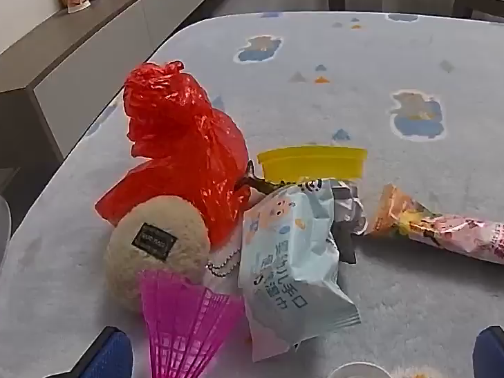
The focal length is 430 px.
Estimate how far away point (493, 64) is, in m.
0.461
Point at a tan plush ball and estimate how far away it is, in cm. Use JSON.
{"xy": [164, 234], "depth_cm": 24.2}
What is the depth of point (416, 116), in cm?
38.6
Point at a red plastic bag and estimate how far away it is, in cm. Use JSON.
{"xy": [195, 147], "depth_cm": 27.7}
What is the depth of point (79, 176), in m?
0.358
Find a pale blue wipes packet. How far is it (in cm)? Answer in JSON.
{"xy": [291, 290], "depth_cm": 20.6}
